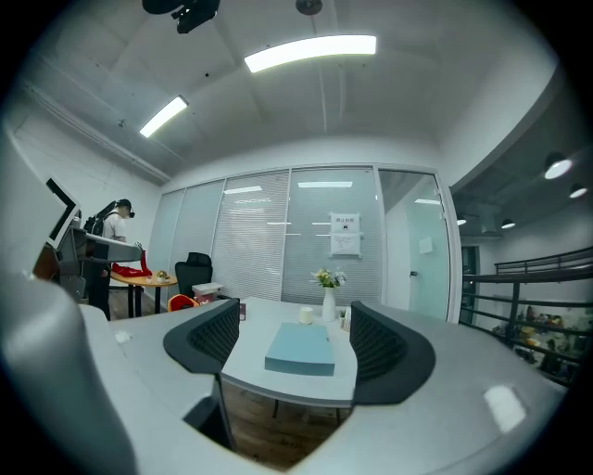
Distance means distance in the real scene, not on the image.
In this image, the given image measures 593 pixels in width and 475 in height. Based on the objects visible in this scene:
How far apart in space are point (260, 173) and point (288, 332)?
1920mm

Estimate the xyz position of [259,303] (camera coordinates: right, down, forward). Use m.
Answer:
(-0.301, 0.608, 1.133)

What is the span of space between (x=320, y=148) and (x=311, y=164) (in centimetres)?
30.4

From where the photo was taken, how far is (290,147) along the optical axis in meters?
1.862

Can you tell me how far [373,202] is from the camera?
1451mm

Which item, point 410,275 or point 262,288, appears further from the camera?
point 410,275

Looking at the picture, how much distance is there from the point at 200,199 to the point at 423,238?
358.7cm

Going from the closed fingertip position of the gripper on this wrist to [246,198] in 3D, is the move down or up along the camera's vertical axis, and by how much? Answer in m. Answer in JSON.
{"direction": "up", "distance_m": 0.538}

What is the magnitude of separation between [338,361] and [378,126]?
104.25 inches

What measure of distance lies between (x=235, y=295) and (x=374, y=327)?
185.9 centimetres

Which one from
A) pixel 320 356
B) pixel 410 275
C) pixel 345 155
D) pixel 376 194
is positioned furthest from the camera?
pixel 410 275

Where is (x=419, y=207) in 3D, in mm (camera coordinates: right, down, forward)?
(1792, -385, 1604)

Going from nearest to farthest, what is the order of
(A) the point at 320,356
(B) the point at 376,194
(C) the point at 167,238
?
(A) the point at 320,356 < (B) the point at 376,194 < (C) the point at 167,238

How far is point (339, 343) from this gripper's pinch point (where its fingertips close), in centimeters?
68.0

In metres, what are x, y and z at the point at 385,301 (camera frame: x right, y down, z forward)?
(0.937, 0.694, 1.206)

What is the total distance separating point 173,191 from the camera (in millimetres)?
2406

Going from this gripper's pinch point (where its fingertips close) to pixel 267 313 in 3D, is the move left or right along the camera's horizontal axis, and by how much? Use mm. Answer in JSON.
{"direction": "left", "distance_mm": 190}

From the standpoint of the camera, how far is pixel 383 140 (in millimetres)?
1556

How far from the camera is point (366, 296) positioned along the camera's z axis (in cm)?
128.0

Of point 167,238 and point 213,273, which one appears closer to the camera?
point 213,273

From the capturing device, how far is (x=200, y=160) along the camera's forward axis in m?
2.352

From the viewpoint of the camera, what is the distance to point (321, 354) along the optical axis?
0.399 meters

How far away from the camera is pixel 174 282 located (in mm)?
1289

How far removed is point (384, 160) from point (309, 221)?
1271mm

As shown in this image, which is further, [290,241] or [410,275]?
[410,275]

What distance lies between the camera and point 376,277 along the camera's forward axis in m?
1.295

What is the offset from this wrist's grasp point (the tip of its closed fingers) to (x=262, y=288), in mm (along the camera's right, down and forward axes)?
(-358, 577, 1425)
